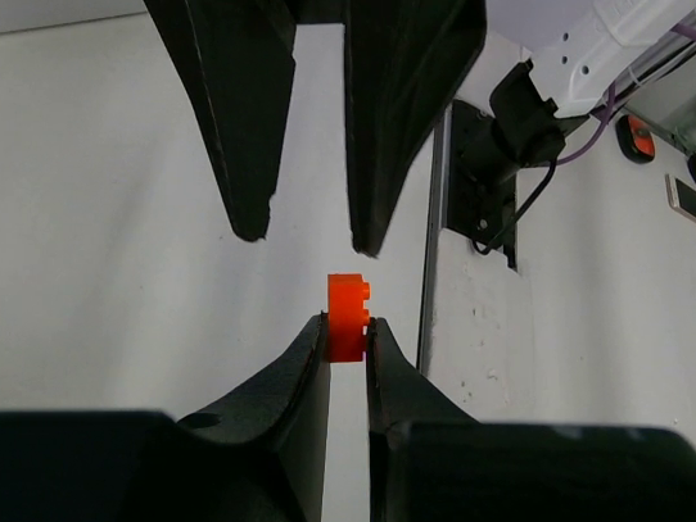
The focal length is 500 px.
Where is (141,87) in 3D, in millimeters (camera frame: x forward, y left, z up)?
(442, 178, 150)

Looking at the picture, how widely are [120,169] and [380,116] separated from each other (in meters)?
0.34

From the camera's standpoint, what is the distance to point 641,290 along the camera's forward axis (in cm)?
67.0

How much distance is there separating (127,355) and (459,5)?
31.1 centimetres

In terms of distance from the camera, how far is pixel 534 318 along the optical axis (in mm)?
556

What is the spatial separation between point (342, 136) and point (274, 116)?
0.38 m

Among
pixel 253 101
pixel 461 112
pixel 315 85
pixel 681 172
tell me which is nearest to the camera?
pixel 253 101

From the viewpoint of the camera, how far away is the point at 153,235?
0.39 meters

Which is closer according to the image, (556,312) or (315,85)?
(315,85)

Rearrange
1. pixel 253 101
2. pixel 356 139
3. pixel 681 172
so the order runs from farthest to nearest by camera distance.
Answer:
pixel 681 172, pixel 253 101, pixel 356 139

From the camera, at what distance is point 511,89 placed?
0.48 meters

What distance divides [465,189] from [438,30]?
44.8 centimetres

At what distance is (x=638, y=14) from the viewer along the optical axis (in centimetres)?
37.2

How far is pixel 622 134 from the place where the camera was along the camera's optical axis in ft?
2.64

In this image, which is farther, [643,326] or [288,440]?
[643,326]

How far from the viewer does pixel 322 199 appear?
18.91 inches

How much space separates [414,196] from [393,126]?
415 millimetres

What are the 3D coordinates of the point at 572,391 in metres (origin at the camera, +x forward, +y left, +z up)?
(0.537, -0.246, -0.144)

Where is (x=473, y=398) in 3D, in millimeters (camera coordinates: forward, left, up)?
(457, -116, -127)

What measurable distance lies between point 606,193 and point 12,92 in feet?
2.38

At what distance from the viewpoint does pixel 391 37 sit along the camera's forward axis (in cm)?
10.8

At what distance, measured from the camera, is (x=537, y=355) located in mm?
535

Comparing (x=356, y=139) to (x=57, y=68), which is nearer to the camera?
(x=356, y=139)
